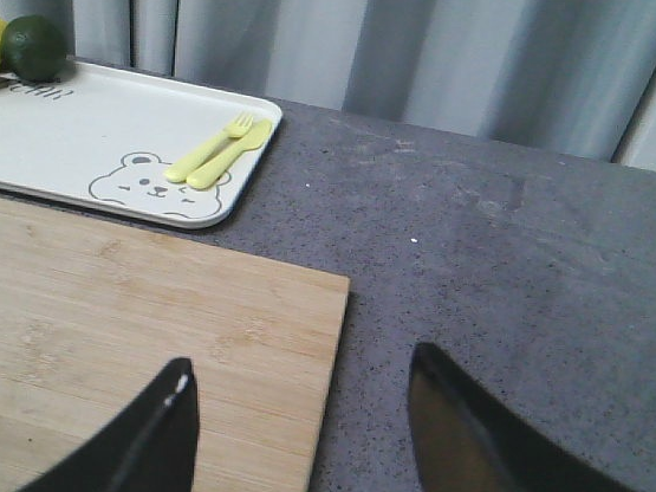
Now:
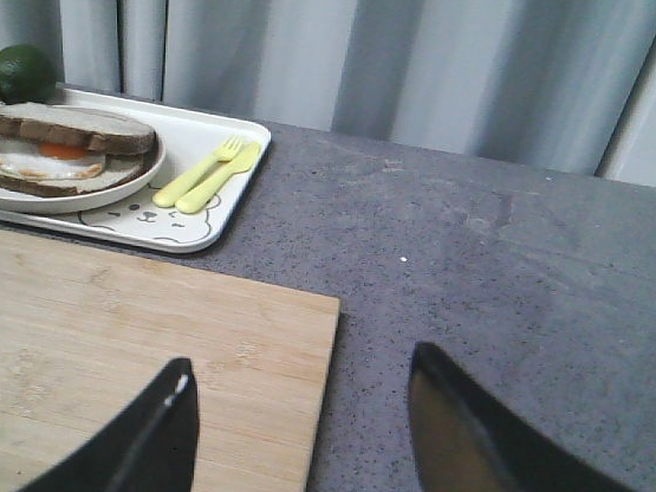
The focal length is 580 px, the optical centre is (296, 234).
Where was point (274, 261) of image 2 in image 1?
[284, 239]
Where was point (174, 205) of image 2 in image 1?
[184, 180]
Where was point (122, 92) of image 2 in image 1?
[132, 66]
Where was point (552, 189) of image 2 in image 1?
[565, 174]
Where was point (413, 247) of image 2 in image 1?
[423, 228]
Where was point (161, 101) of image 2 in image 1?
[172, 76]
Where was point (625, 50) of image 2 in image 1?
[645, 33]
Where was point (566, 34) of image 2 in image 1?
[585, 16]
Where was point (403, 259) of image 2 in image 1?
[413, 240]
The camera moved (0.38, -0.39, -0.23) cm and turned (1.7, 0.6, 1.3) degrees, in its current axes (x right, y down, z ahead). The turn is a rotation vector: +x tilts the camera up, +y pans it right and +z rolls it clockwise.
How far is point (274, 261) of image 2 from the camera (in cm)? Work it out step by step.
In image 1: (284, 239)
Lens distortion: small
With the camera's turn undone = (284, 239) rotated by (-1.7, -0.6, -1.3) degrees = (278, 257)
Parallax in x = 278 - 274 = 4 px, too small to triangulate
Depth ≈ 48.0 cm
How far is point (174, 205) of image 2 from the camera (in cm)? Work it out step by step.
In image 1: (184, 180)
Lens distortion: small
With the camera's turn undone = (184, 180) rotated by (-1.7, -0.6, -1.3) degrees = (177, 200)
Parallax in y = 200 - 205 = -5 px, too small to triangulate
Depth ≈ 53.0 cm
